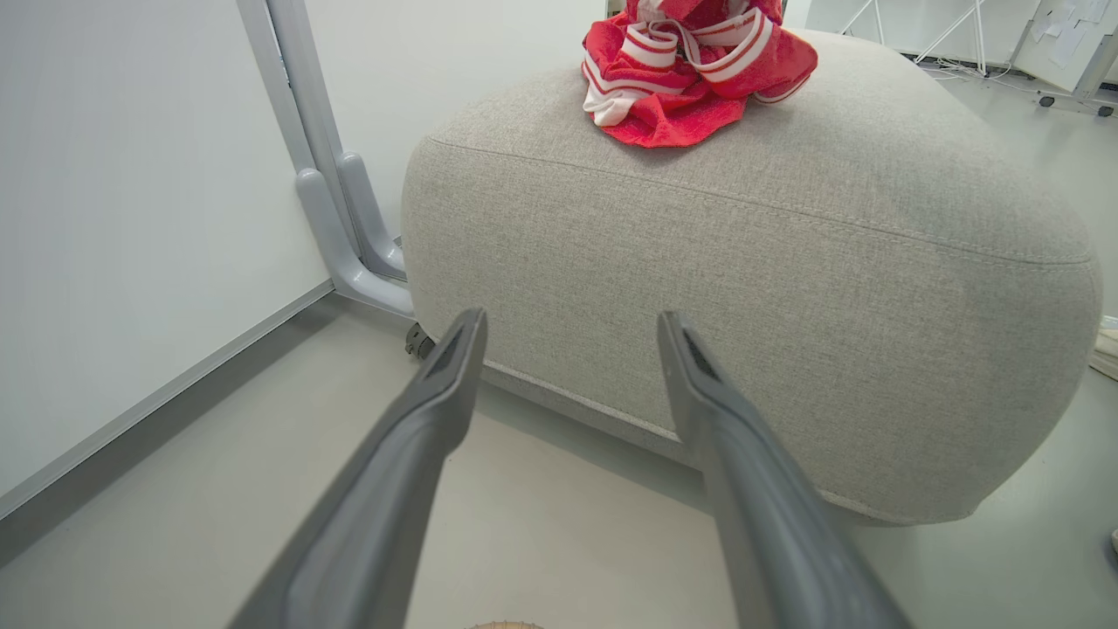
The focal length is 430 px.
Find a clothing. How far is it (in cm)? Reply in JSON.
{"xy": [695, 75], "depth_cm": 32.0}
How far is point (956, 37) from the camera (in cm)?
269.7
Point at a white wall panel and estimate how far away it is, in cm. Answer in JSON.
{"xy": [132, 174], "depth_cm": 38.3}
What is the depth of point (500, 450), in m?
0.492
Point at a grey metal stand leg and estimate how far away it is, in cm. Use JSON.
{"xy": [335, 219], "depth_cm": 58.8}
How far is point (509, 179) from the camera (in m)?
0.340
